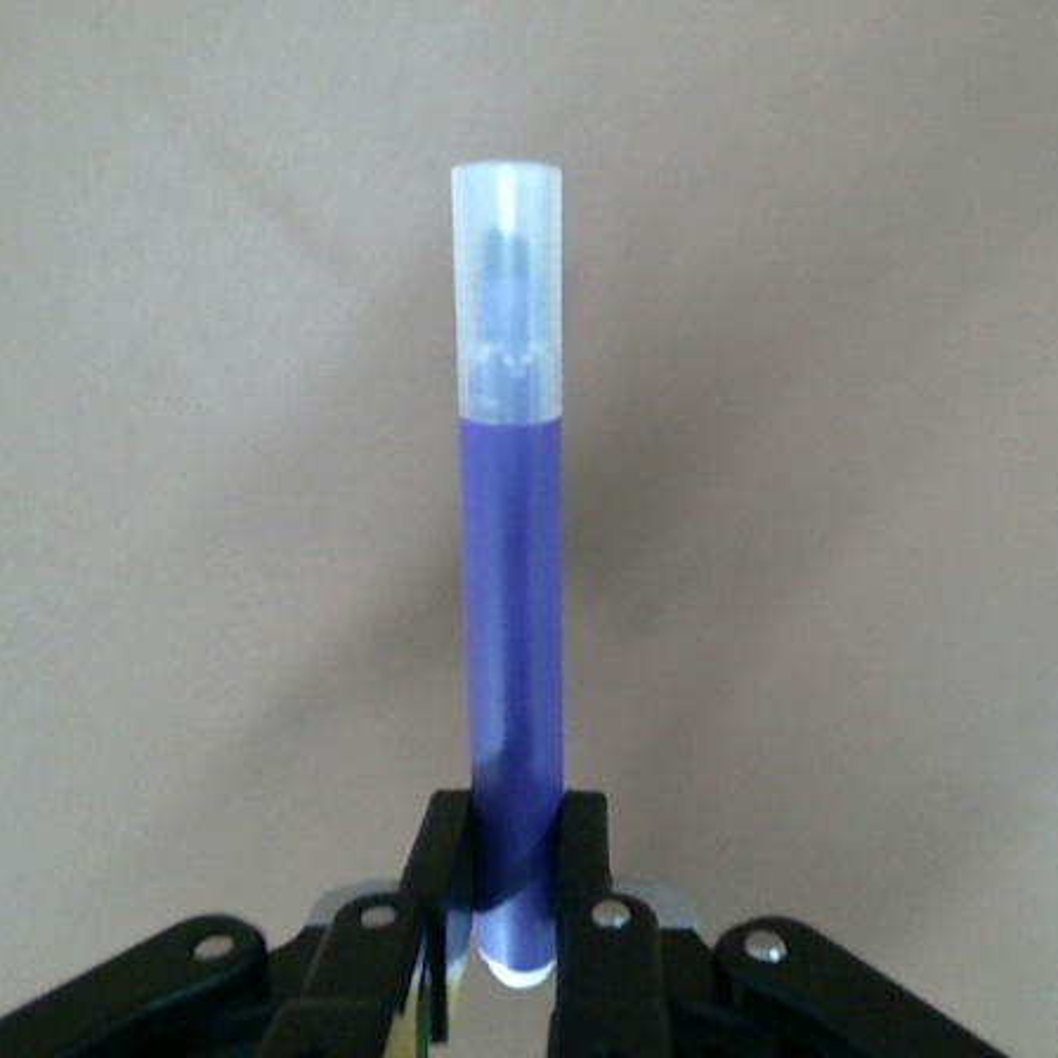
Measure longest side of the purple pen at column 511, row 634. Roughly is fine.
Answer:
Best guess, 13 cm.
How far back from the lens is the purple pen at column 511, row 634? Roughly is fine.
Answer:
That's 14 cm.
